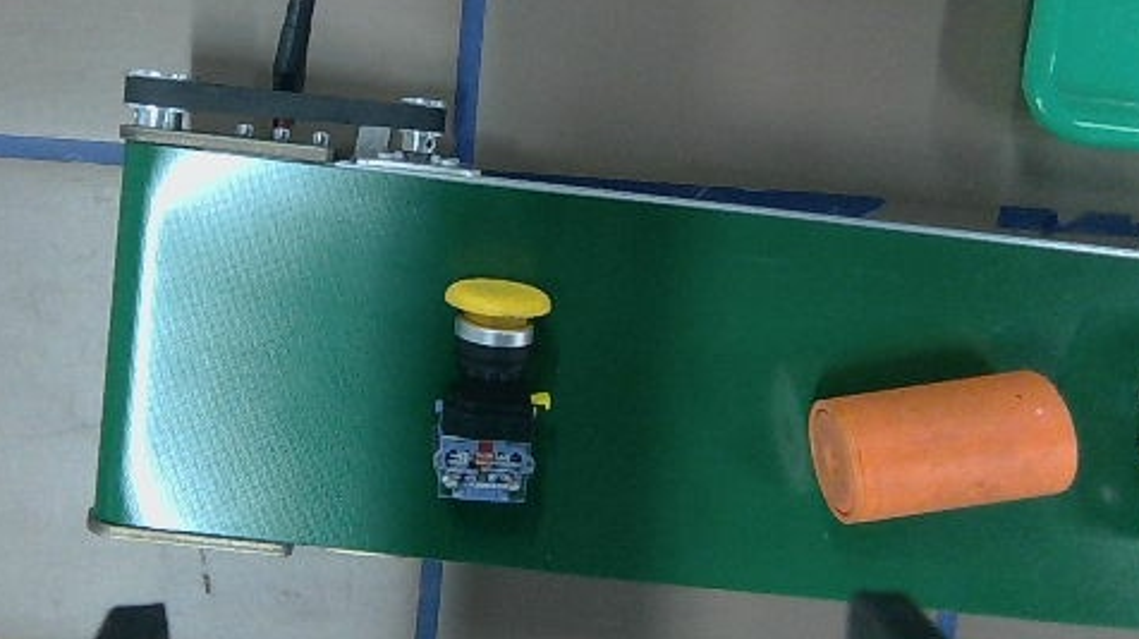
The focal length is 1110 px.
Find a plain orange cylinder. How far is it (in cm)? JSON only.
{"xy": [972, 441], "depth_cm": 40.2}
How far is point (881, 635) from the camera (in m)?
0.133
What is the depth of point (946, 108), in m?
0.485
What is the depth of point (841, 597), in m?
0.434
